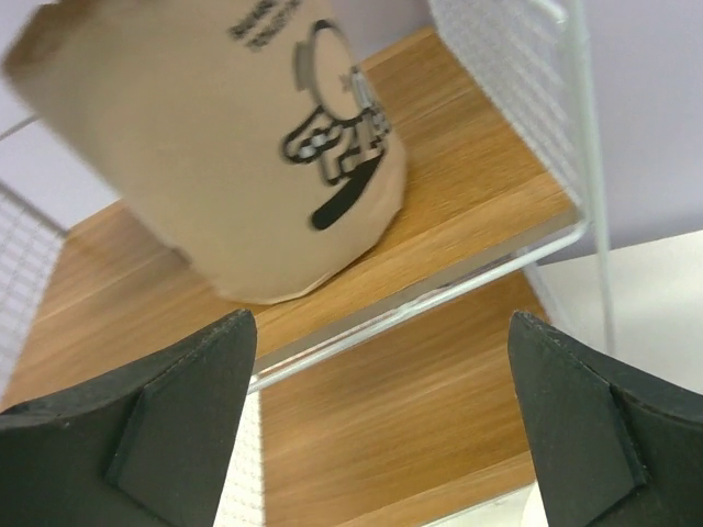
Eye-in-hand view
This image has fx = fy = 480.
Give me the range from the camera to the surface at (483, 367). About 400 mm from the camera.
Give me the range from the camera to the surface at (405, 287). About 177 mm from the camera.
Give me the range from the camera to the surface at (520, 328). About 135 mm from the camera.
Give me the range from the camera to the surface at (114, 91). About 132 mm from the camera.
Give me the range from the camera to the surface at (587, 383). About 89 mm from the camera.
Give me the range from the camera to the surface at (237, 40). About 135 mm from the camera.
